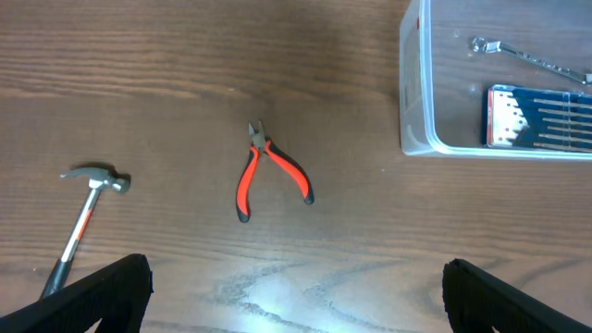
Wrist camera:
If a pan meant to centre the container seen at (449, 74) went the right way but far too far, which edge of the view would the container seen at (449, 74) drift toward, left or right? left
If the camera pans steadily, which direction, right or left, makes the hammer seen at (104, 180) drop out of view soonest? right
